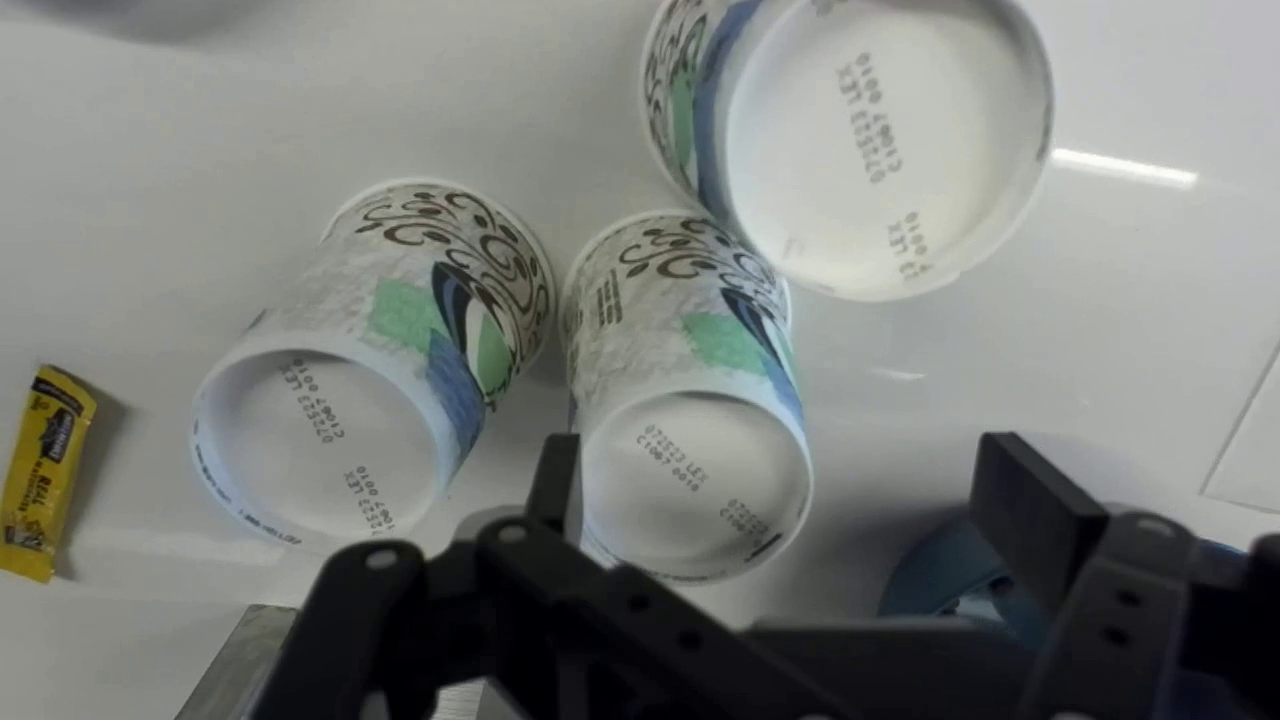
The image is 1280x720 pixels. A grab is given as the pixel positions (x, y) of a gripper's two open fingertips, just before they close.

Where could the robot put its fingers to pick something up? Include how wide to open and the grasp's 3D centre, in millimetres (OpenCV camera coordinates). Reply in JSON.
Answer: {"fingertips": [[226, 286], [503, 459]], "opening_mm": 84, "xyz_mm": [-73, 3, 197]}

